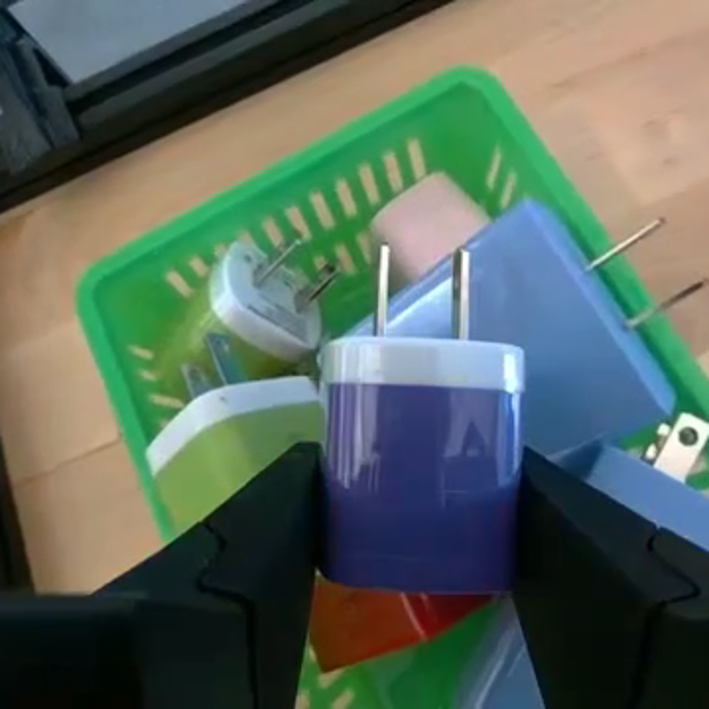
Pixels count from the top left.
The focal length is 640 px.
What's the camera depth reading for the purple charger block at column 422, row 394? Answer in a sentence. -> From where the picture was taken, the purple charger block at column 422, row 394 is about 8.7cm away.
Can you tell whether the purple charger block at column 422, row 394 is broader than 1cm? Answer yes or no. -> Yes.
